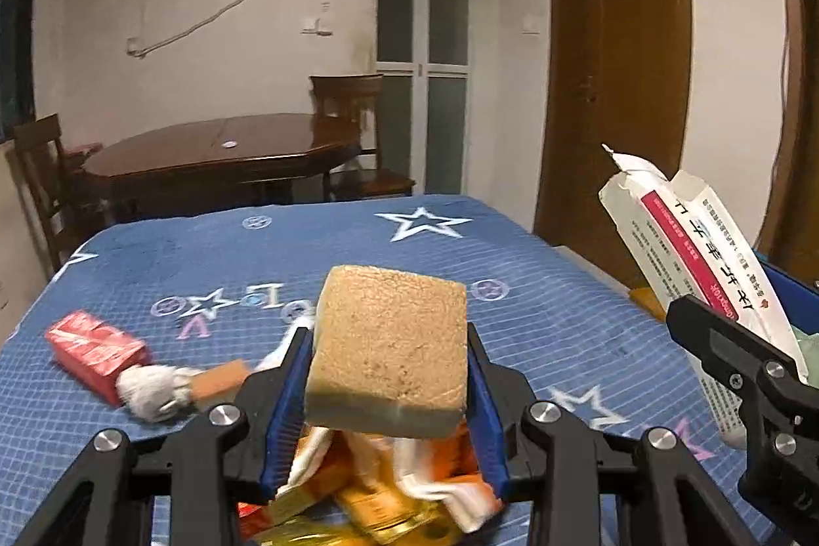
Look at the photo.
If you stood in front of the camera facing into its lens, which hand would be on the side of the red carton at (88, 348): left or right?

right

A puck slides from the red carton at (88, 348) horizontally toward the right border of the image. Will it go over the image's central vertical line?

yes

